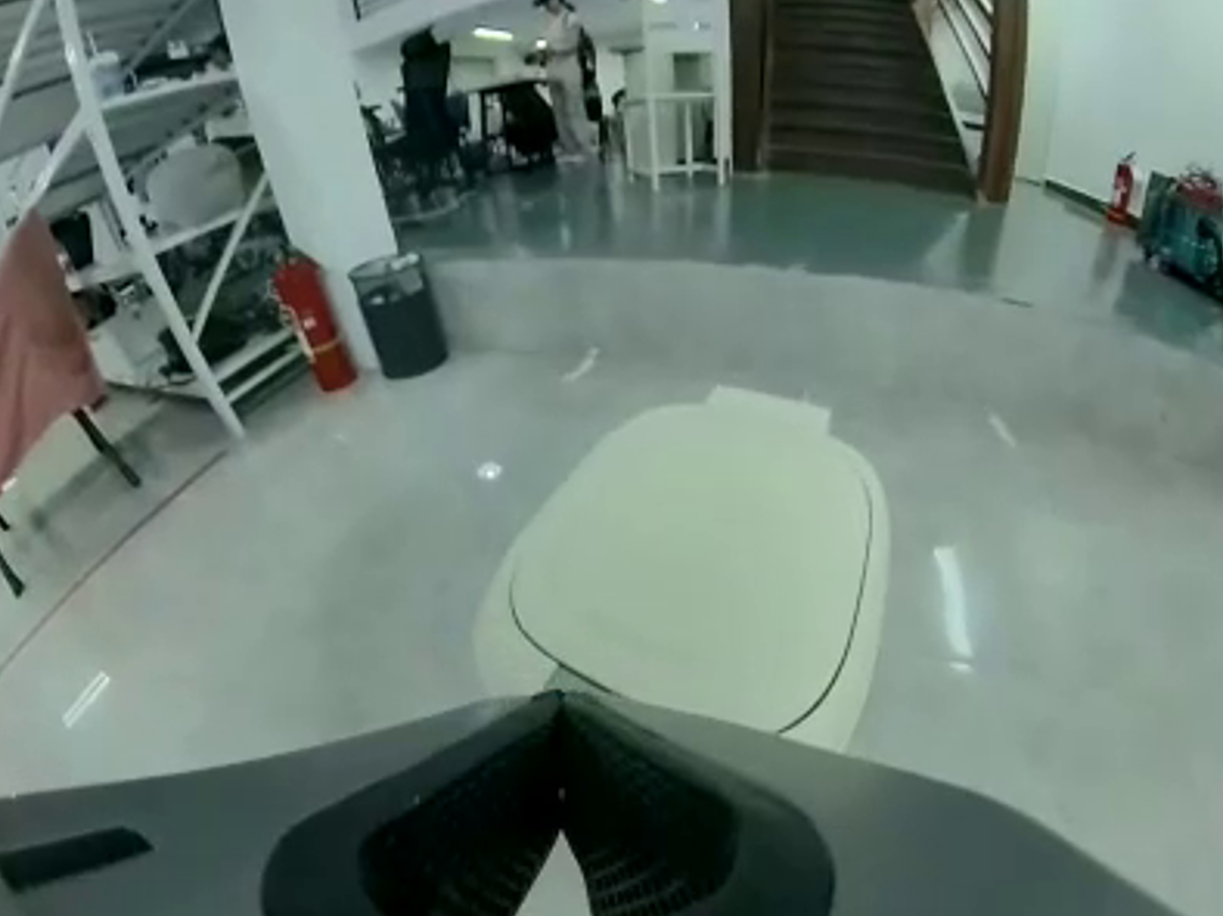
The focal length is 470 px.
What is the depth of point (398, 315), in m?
1.277
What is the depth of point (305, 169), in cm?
107.2
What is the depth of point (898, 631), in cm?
57.6
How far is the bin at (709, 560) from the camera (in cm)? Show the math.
Real span ≈ 21.4 cm
Opposite edges: (529, 524), (887, 587)
Span in pixels = √((887 - 529)² + (587 - 524)²) = 364 px
Depth = focal length × real span / span in pixels = 470 × 21.4 / 364 = 27.6 cm
